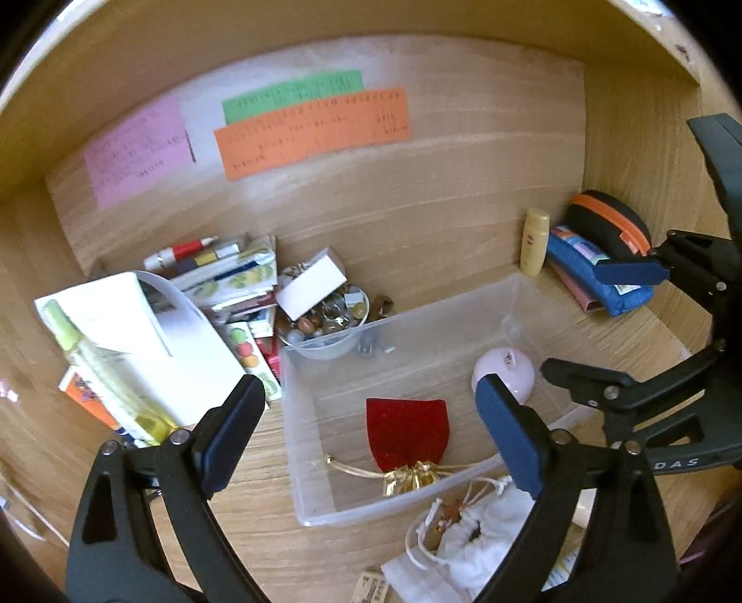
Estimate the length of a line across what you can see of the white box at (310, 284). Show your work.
Physical size ≈ 3.3 cm
Endpoints: (302, 273), (322, 299)
Size in the image = √((322 − 302)² + (299 − 273)²) = 33 px
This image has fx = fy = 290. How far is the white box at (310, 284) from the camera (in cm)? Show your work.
Distance from the camera = focal length × physical size ÷ size in the image = 290 × 3.3 ÷ 33 = 29.0 cm
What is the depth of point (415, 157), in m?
0.298
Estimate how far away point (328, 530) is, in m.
0.178
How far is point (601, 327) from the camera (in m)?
0.288
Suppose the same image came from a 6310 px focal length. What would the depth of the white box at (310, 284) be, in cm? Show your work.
Distance from the camera = focal length × physical size ÷ size in the image = 6310 × 3.3 ÷ 33 = 631.0 cm
